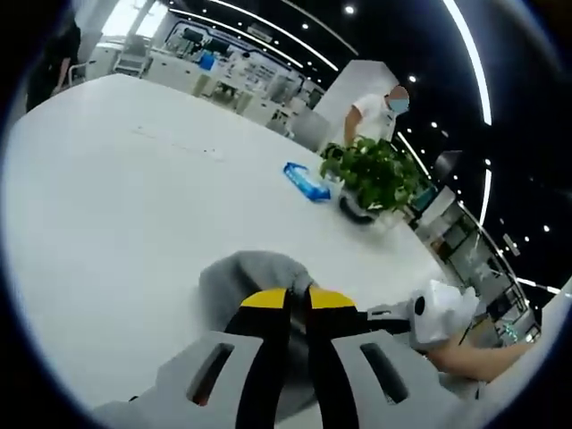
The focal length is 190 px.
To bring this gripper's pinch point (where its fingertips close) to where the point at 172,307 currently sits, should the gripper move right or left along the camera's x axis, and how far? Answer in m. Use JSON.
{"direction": "left", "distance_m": 0.132}

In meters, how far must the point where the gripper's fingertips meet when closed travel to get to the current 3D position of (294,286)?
0.006

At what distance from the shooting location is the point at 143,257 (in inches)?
6.82

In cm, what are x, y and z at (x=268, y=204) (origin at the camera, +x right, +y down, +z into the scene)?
(-5.8, -1.0, 44.3)

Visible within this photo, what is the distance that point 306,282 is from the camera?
127 mm

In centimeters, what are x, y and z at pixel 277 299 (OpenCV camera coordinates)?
(-0.8, 4.9, 9.3)

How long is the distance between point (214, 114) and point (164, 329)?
32.49 inches

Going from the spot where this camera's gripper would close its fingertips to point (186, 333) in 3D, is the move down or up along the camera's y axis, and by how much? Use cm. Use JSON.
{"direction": "down", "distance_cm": 8.4}

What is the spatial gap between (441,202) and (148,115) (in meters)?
6.74

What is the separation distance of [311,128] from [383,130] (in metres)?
1.19

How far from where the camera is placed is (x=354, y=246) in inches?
21.40

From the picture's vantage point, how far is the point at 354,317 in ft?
0.23

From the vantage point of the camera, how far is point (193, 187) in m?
0.33

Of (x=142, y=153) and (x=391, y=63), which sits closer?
(x=142, y=153)

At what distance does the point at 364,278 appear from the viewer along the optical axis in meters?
0.44

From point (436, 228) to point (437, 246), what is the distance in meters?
0.58

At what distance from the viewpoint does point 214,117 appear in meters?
0.69

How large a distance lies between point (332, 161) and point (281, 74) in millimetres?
5590

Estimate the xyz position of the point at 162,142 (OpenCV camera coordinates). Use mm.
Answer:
(-315, -158, 356)

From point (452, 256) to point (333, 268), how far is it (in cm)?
655.7

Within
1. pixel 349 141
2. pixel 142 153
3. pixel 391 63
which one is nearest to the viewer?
pixel 142 153

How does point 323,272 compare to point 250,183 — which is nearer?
point 323,272

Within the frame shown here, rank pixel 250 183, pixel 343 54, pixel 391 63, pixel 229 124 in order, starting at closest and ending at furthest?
pixel 250 183, pixel 229 124, pixel 391 63, pixel 343 54

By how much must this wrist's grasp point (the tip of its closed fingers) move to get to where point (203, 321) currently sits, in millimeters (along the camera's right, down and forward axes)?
(-99, 77, 45)

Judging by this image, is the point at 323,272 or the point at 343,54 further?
the point at 343,54

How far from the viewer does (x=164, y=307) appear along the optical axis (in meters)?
0.15

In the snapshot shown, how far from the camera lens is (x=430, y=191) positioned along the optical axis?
1.57 m
